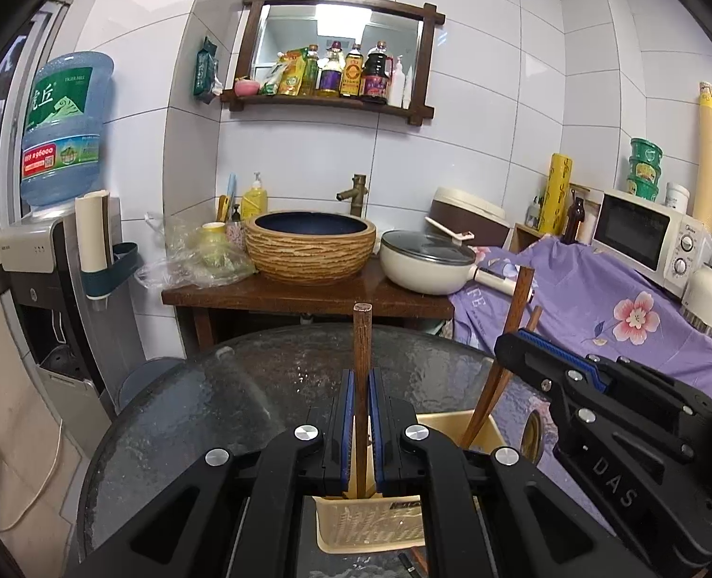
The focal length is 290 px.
Which is at a greater distance from the camera, the lidded pan seen at (x=428, y=263) or the cream plastic utensil basket seen at (x=371, y=528)? The lidded pan
Work out how far point (x=308, y=375) is from the camera's viewpoint. 18.1in
Please give distance of the lidded pan seen at (x=428, y=263) from the brown wooden chopstick seen at (x=362, y=343). 25.3in
Using depth, how far is the basin seen at (x=310, y=249) from the cream plastic utensil basket seen at (x=371, y=528)? 23.7in
depth from camera for the purple flowered cloth seen at (x=600, y=306) 26.1in
Find which of the basin seen at (x=310, y=249) and the brown wooden chopstick seen at (x=362, y=343) lies farther from the camera. The basin
